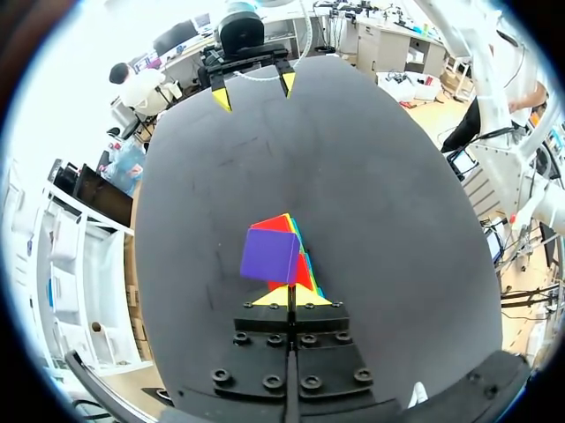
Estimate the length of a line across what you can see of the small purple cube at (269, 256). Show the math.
Real size ~ 3.0 cm
Endpoints: (266, 280), (274, 231)
Size in the image = sqrt((274 - 266)**2 + (280 - 231)**2) = 50 px
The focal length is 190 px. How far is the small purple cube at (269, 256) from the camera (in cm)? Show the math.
Distance from the camera = focal length * real size / size in the image = 190 * 3.0 / 50 = 11.4 cm
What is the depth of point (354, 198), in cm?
27.2
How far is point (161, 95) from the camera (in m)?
1.194
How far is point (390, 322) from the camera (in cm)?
19.7
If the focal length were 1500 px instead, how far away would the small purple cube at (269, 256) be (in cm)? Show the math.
Distance from the camera = focal length * real size / size in the image = 1500 * 3.0 / 50 = 90.0 cm
